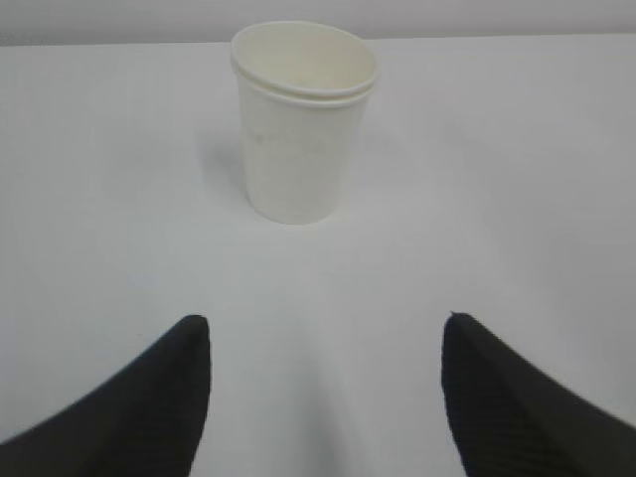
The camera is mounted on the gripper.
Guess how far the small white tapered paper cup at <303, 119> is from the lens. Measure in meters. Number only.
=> 0.22
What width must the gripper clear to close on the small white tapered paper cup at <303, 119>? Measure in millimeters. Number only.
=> 60
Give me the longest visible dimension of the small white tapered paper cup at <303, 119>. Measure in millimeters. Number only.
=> 104
